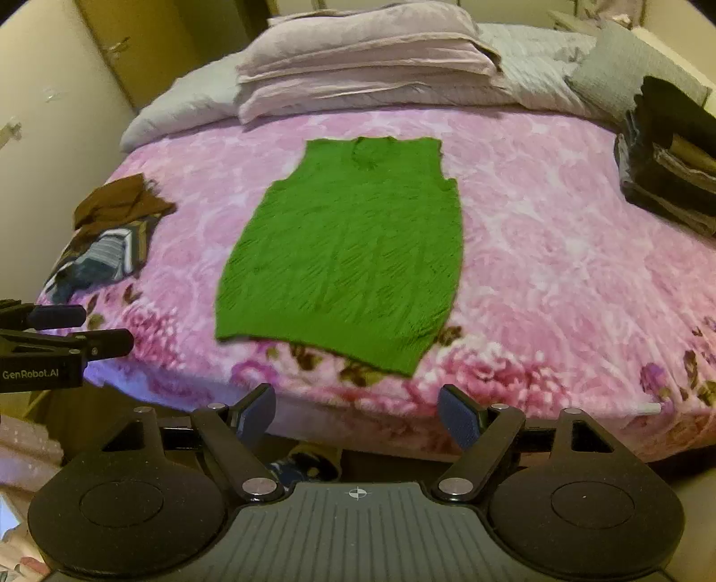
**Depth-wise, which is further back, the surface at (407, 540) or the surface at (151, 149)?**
the surface at (151, 149)

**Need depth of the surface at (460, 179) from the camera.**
about 62.6 centimeters

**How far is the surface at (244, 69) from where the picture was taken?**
about 74.9 centimeters

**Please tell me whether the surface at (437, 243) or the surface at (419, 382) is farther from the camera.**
the surface at (437, 243)

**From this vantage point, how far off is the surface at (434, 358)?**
about 44.3 centimeters

